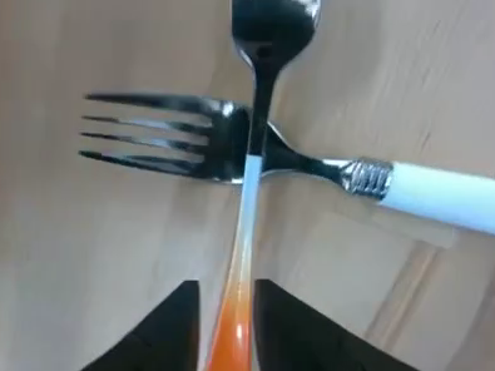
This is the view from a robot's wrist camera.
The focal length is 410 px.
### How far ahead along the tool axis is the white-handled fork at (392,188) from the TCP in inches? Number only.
0.7

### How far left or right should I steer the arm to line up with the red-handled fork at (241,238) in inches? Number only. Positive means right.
+0.1

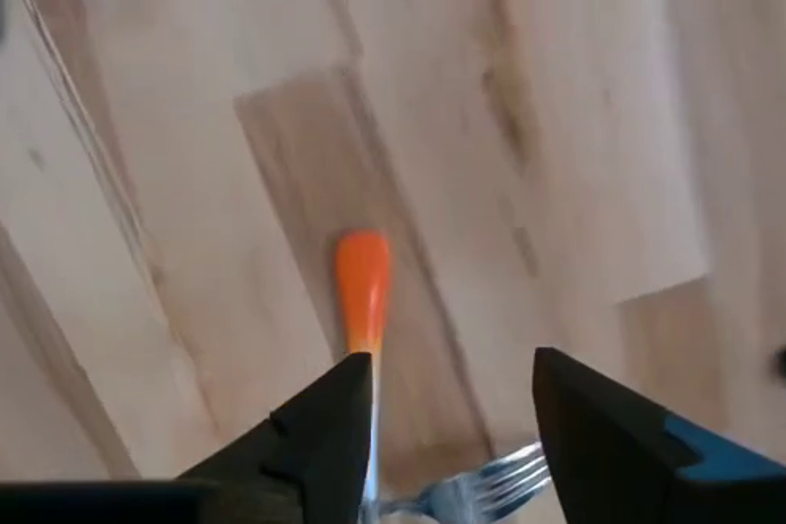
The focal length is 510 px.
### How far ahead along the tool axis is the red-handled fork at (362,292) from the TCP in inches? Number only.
2.3

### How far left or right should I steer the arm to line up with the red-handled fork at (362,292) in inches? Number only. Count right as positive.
-1.0

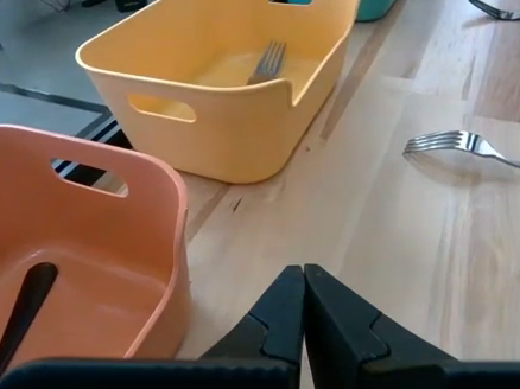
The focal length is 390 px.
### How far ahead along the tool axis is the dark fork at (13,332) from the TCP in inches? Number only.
2.6

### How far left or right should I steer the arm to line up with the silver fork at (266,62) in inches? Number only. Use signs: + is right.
-0.6

